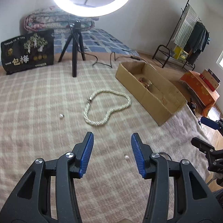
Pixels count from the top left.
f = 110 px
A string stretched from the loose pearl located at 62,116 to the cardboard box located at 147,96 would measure 0.24 m.
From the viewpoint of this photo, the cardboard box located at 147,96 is 0.29 m away.
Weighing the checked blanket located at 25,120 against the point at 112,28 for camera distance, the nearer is the checked blanket located at 25,120.
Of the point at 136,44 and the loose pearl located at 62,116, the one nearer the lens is the loose pearl located at 62,116.
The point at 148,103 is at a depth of 0.30 m.
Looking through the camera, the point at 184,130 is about 0.31 m away.
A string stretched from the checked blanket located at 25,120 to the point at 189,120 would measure 0.57 m.
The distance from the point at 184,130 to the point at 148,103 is 0.18 m.
